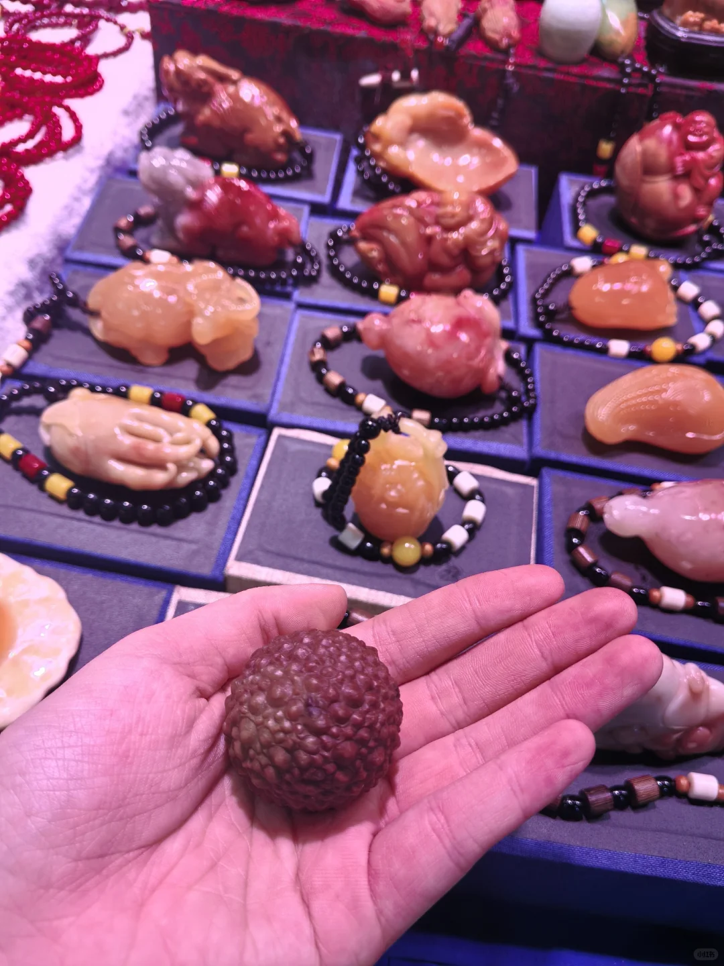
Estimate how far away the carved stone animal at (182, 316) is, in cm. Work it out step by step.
Edges: (87, 304), (258, 317)
Physical span ≈ 8.0 cm
Span in the image = √((258 − 87)² + (317 − 304)²) = 171 px
Focal length ≈ 750 px
Depth = focal length × physical span ÷ span in the image = 750 × 8.0 ÷ 171 = 35.1 cm
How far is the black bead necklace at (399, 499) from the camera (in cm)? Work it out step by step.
Edges: (360, 422), (461, 551)
Physical span ≈ 6.6 cm
Span in the image = √((461 − 360)² + (551 − 422)²) = 164 px
Depth = focal length × physical span ÷ span in the image = 750 × 6.6 ÷ 164 = 30.2 cm
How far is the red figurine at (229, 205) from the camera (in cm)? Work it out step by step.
Edges: (138, 162), (299, 243)
Physical span ≈ 9.5 cm
Span in the image = √((299 − 138)² + (243 − 162)²) = 180 px
Depth = focal length × physical span ÷ span in the image = 750 × 9.5 ÷ 180 = 39.6 cm
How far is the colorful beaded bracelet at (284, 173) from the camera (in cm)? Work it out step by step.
Edges: (142, 126), (312, 169)
Physical span ≈ 10.8 cm
Span in the image = √((312 − 142)² + (169 − 126)²) = 175 px
Depth = focal length × physical span ÷ span in the image = 750 × 10.8 ÷ 175 = 46.3 cm
